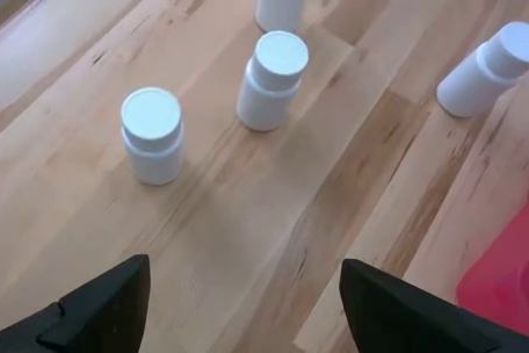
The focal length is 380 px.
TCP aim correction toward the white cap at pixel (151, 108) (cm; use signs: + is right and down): -5.0, -3.7
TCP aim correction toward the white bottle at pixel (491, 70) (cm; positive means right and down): +19.4, -6.1
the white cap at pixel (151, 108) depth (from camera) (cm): 22.3
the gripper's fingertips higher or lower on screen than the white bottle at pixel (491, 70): lower
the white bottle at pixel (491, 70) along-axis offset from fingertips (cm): 20.1
